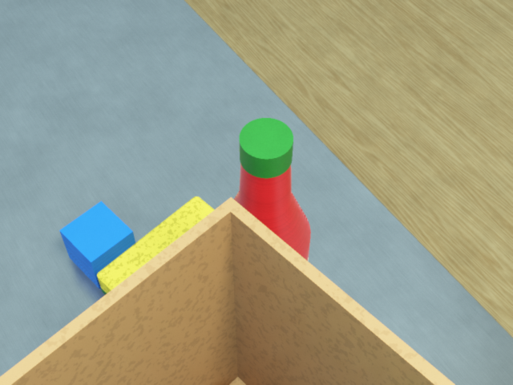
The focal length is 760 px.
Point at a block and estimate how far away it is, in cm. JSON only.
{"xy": [96, 240], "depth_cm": 60.7}
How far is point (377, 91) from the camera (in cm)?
204.8
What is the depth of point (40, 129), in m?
0.731
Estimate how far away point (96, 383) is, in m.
0.411
